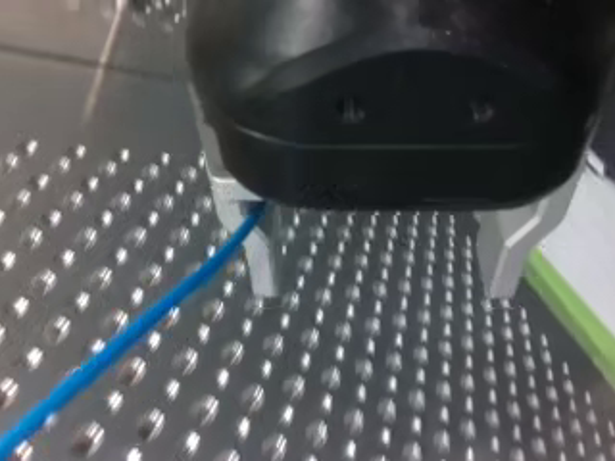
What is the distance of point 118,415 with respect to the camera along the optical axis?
191mm

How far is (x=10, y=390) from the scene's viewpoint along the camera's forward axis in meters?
0.179

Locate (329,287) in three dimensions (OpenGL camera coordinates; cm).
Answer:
(1.1, -2.8, -28.6)

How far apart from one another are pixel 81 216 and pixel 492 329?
0.741 ft

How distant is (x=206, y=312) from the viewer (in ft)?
0.780

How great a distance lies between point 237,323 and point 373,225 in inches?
5.10

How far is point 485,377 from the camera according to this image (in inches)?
11.65

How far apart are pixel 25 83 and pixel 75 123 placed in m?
0.030

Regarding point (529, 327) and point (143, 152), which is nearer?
point (143, 152)

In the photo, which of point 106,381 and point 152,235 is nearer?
point 106,381

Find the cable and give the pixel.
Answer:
(118, 344)

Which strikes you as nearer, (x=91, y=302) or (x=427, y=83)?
(x=427, y=83)

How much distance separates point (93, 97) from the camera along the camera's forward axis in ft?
0.978

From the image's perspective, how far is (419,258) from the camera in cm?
34.5

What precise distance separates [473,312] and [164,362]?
19.0 centimetres

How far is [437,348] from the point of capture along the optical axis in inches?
11.57

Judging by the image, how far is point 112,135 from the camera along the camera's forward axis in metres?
0.284

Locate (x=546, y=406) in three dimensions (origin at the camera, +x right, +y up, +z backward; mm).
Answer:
(128, -94, -305)
